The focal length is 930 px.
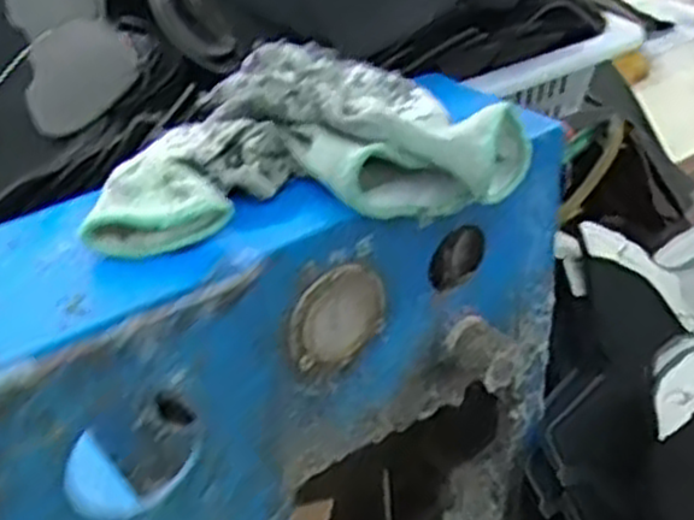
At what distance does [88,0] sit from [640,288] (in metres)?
0.480

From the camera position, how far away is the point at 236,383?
16.7 cm

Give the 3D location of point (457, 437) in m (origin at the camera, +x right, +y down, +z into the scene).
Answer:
(0.084, 0.136, 0.713)

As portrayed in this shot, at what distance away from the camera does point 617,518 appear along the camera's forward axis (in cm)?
64.9

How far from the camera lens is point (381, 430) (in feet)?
1.693

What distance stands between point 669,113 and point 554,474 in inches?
39.72

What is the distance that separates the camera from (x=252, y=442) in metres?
0.175

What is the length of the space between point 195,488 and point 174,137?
302 millimetres

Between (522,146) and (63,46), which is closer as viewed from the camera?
(522,146)

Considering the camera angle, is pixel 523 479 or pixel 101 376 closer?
pixel 101 376

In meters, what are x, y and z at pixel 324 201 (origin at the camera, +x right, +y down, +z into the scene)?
(-0.011, -0.028, 0.449)

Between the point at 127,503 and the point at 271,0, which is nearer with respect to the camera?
the point at 127,503

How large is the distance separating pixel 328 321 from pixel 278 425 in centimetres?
5.9

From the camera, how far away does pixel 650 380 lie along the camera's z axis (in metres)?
0.579

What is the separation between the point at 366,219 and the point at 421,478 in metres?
0.354

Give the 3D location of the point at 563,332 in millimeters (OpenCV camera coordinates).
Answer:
(159, 54, 691)

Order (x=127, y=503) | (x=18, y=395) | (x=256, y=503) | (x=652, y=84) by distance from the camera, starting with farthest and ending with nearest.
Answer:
1. (x=652, y=84)
2. (x=256, y=503)
3. (x=127, y=503)
4. (x=18, y=395)

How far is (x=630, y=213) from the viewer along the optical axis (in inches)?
41.39

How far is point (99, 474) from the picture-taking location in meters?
0.155

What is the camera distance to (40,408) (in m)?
0.142

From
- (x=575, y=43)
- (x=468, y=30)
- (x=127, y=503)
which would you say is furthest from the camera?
(x=575, y=43)

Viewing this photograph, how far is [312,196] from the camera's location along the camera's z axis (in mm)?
452

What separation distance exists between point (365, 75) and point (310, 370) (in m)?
0.170
